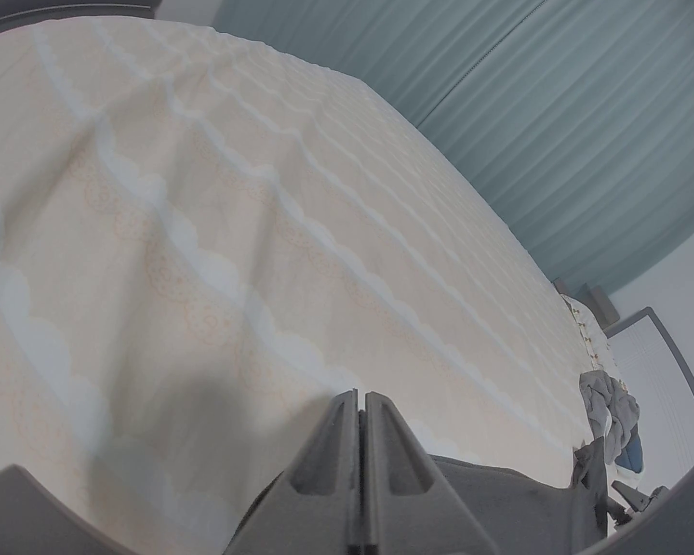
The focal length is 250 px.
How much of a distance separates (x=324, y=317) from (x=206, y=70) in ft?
0.952

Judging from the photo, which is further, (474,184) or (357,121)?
(474,184)

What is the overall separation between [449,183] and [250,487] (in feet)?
2.283

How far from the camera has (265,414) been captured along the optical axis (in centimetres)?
9.0

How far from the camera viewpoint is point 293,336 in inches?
4.59

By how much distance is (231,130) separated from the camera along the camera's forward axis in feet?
0.559

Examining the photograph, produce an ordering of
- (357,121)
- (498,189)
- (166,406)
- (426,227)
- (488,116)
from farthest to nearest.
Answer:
(498,189) > (488,116) > (357,121) > (426,227) > (166,406)

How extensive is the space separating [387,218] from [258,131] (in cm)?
14.5

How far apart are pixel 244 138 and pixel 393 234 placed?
15.6 cm

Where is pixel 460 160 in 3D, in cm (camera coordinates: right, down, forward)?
(62.6, -64.5, 122.0)

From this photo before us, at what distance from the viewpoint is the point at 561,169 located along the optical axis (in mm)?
1021

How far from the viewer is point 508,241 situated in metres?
0.719

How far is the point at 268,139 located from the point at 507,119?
1402mm

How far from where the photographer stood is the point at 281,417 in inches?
3.64

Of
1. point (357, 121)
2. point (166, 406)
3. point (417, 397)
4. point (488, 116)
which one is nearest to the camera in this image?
point (166, 406)

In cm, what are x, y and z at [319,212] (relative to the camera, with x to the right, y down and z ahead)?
(-2.0, -4.8, 18.1)

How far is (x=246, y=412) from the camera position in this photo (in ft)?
0.282

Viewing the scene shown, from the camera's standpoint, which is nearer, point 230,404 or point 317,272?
point 230,404

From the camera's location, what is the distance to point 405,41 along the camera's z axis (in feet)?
3.180

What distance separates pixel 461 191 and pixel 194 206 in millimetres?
733

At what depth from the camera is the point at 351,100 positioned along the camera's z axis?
49.8 cm

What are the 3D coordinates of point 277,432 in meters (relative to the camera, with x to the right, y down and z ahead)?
(-0.028, 0.061, 0.088)

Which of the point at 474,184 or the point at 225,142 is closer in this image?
the point at 225,142
